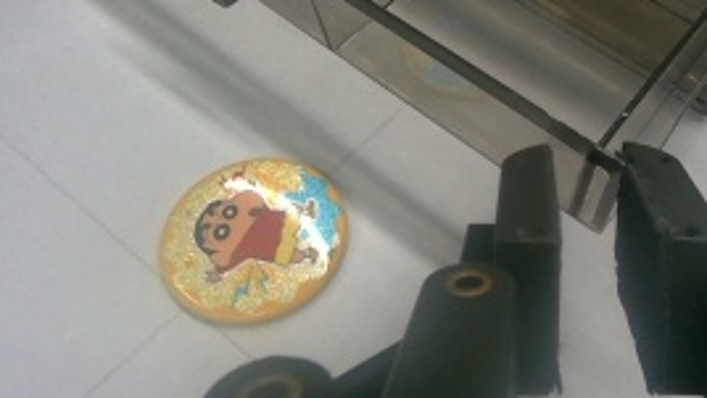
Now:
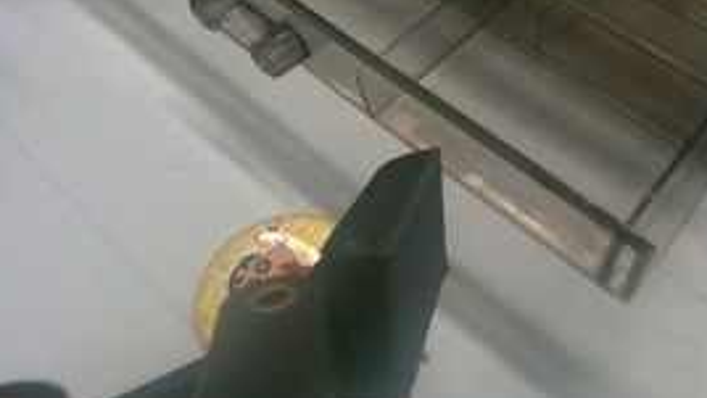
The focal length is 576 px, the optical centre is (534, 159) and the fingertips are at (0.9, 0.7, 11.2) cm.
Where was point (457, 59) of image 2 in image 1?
out of view
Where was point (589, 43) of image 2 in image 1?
out of view
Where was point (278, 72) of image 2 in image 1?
[227, 1]
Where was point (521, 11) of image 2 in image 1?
out of view
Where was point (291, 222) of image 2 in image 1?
[257, 167]
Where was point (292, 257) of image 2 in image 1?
[260, 201]
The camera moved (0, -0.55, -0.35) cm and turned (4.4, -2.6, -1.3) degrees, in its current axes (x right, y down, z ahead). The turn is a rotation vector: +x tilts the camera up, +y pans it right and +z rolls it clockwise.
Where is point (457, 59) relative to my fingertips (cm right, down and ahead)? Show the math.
In image 1: out of view, so can't triangulate
Estimated depth ~ 20.7 cm
Right of the camera = (x - centre x) * depth / focal length = (457 - 534) * 20.7 / 576 = -2.8 cm
Down from the camera = (y - centre y) * depth / focal length = (59 - 159) * 20.7 / 576 = -3.6 cm
Offset = (right, down, depth) - fingertips = (-2.8, -3.6, 20.7) - (0.9, 0.7, 11.2) = (-3.7, -4.3, 9.5) cm
Would the fingertips close on that exact spot? no
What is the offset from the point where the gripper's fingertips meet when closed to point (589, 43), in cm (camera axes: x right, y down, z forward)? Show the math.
In image 1: out of view, so can't triangulate
Estimated depth ~ 19.0 cm
Right of the camera = (x - centre x) * depth / focal length = (589 - 534) * 19.0 / 576 = 1.8 cm
Down from the camera = (y - centre y) * depth / focal length = (43 - 159) * 19.0 / 576 = -3.8 cm
Offset = (right, down, depth) - fingertips = (1.8, -3.8, 19.0) - (0.9, 0.7, 11.2) = (0.9, -4.5, 7.8) cm
Would the fingertips close on that exact spot? no
